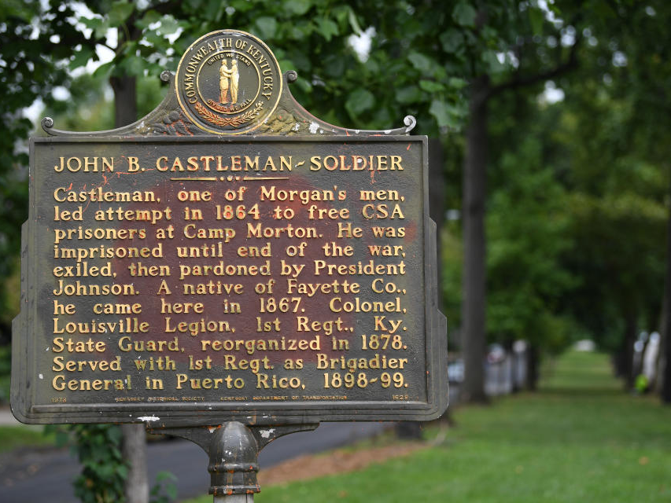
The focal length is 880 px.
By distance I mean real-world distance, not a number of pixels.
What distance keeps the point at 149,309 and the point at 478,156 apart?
22.1m

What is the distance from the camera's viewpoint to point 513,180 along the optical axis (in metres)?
34.8

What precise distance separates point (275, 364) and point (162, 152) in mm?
1442

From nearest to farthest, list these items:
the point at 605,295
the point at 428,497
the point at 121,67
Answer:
the point at 121,67 < the point at 428,497 < the point at 605,295

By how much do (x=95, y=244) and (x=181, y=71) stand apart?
1155 mm

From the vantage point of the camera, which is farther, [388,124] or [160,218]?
[388,124]

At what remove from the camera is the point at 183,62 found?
5.27 m

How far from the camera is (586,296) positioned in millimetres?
41123

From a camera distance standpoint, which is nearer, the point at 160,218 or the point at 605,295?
the point at 160,218

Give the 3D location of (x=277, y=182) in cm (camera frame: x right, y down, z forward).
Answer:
(-35, -41, 527)

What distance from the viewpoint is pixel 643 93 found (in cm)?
2174

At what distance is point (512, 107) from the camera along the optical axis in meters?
29.8

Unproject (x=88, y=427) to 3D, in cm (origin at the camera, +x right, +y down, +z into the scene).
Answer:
(-217, 155, 771)

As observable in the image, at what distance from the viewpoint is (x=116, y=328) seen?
16.7 feet

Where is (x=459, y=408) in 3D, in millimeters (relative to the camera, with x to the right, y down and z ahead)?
(3769, 4760, 26817)

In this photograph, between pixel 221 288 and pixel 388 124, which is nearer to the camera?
pixel 221 288

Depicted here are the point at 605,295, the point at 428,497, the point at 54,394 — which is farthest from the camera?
the point at 605,295

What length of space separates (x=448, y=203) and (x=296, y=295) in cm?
3138

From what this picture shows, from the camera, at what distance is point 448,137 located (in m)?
26.3

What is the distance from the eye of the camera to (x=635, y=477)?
462 inches

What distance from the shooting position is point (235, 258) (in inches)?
205

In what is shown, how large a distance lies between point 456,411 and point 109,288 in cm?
2201

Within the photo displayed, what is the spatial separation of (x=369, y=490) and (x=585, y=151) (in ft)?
75.7
